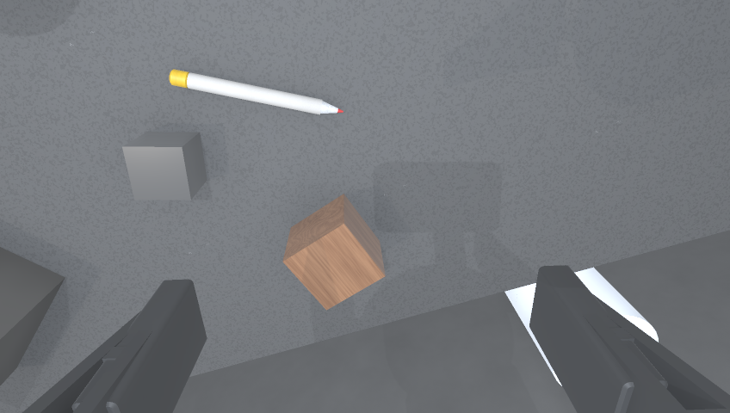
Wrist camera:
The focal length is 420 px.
Of the pen at pixel (x=250, y=92) and the surface at (x=59, y=241), is the latter farther from the camera?
Answer: Yes.
Distance between the cube at pixel (x=334, y=253) and the pen at pixel (x=250, y=92) please
(in centimeters) Digits only.
Answer: 11.2
I'd like the distance from the camera to the cube at pixel (x=334, y=253). (in centimeters) Digits only.
Answer: 26.1
Is the surface at (x=181, y=70) at less than 10 cm from the camera?
Answer: No.
Estimate the camera's range to the surface at (x=27, y=23). (in centimeters) Digits only.
Answer: 24.1
Can you tell how far the surface at (x=5, y=3) is from the camera? (in centimeters) Digits only.
Answer: 23.6
